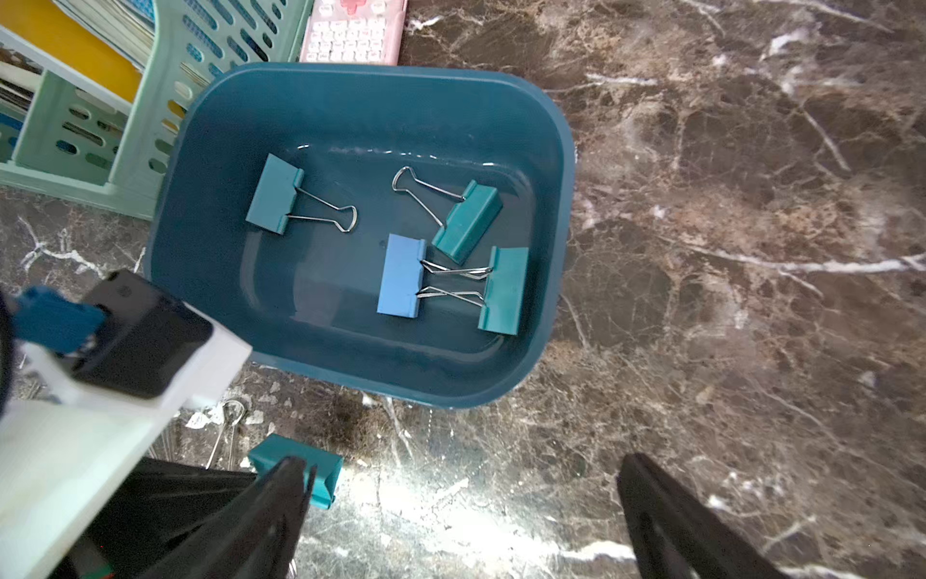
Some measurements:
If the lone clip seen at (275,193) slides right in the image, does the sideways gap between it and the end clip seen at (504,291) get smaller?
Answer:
Yes.
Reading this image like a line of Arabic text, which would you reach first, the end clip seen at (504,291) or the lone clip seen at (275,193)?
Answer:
The end clip.
